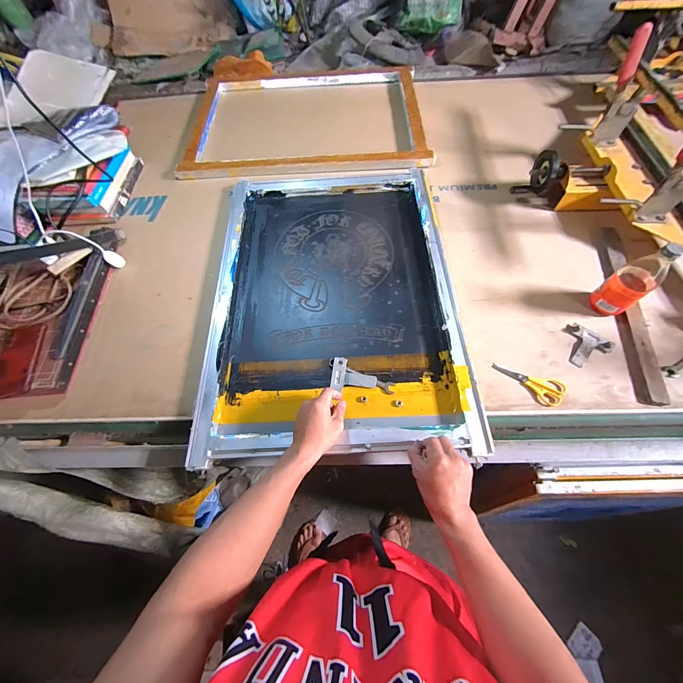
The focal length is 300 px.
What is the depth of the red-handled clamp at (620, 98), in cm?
71.6
